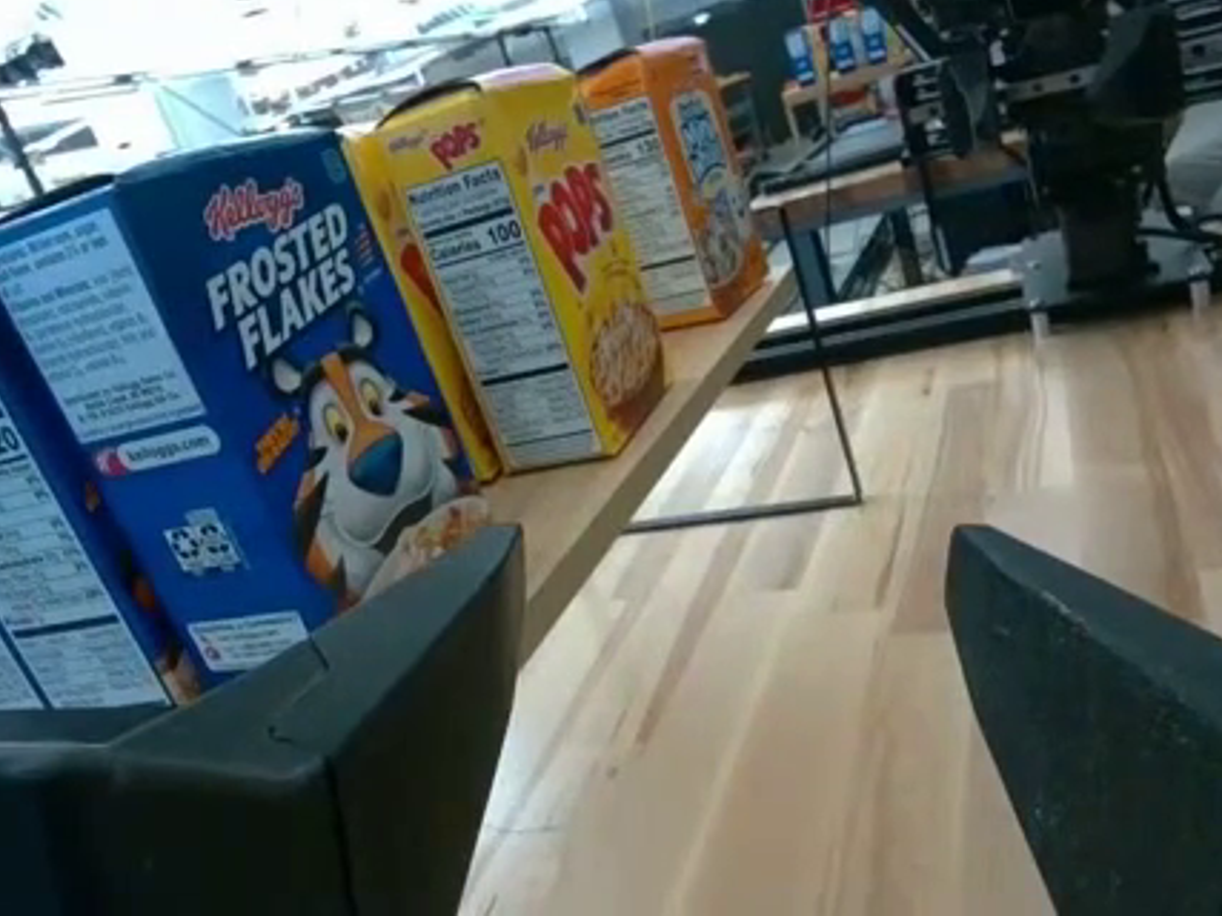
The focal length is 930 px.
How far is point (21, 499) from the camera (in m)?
0.191
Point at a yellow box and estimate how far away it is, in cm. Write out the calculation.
Location: (490, 138)
Edges: (466, 81), (597, 457)
Size in pixels = √((597 − 466)² + (457 − 81)²) = 398 px
True size ≈ 12.1 cm
Distance from the camera = focal length × true size ÷ size in pixels = 930 × 12.1 ÷ 398 = 28.3 cm
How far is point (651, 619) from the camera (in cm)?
49.5
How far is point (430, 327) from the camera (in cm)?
30.1
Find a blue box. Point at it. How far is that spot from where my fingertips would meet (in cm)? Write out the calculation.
Where the fingertips would meet: at (750, 570), depth ≈ 11.0 cm
Blue box: at (196, 290), depth ≈ 17.6 cm
Ahead = object depth − fingertip depth = 17.6 − 11.0 = 6.6 cm
Right of the fingertips ≈ -9.9 cm
Down from the fingertips ≈ -4.1 cm
Total distance = √(ahead² + right² + down²) = √(6.6² + (-9.9)² + (-4.1)²) = 12.6 cm
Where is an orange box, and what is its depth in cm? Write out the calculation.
Location: (648, 84)
Edges: (637, 46), (717, 318)
Size in pixels = √((717 − 637)² + (318 − 46)²) = 284 px
True size ≈ 12.3 cm
Distance from the camera = focal length × true size ÷ size in pixels = 930 × 12.3 ÷ 284 = 40.3 cm
